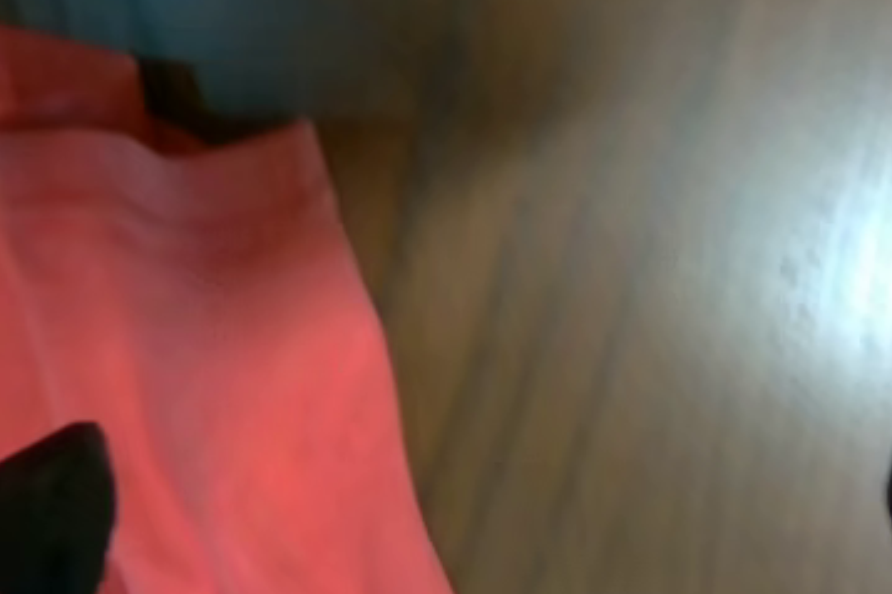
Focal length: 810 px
In the left-right direction, the cloth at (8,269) is displaced from the claw by 11.1 centimetres left.
